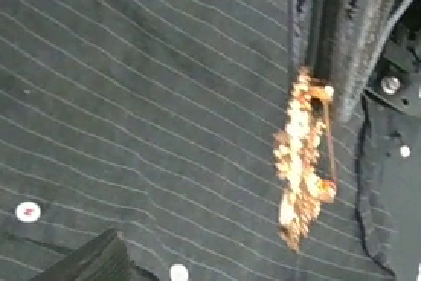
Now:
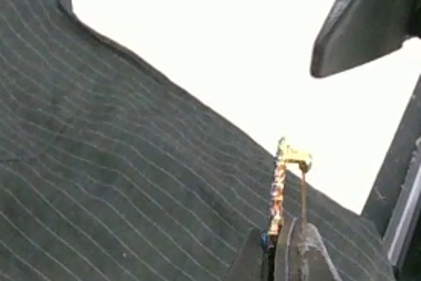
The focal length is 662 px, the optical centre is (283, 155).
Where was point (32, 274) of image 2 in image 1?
out of view
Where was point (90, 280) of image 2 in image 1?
out of view
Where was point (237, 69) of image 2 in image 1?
out of view
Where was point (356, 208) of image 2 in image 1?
out of view
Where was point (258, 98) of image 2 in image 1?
out of view
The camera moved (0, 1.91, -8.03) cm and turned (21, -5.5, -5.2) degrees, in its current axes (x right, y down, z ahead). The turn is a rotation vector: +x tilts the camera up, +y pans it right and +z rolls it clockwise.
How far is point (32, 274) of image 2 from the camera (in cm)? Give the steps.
In image 1: out of view, so can't triangulate
Depth ≈ 39.2 cm
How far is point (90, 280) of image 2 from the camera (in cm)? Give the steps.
In image 1: out of view, so can't triangulate
Depth ≈ 41.4 cm
